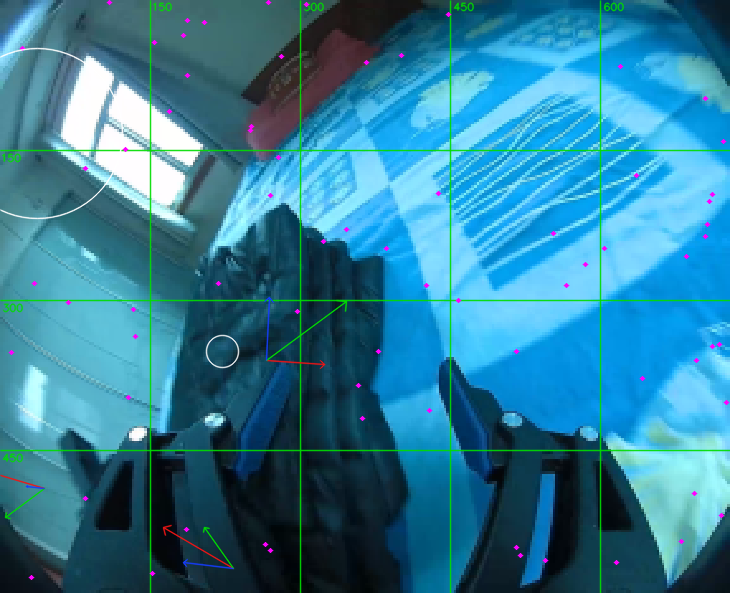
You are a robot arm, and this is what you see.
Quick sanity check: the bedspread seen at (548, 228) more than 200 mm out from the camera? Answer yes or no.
No
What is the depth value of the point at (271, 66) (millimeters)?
Approximately 1152 mm
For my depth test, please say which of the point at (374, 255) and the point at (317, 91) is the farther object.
The point at (317, 91)
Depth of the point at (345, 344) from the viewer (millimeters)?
Approximately 181 mm
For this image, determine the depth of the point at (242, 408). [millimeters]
Approximately 80 mm
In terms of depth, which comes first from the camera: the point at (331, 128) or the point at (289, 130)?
The point at (331, 128)
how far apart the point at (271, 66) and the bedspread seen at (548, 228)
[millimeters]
Approximately 1778 mm
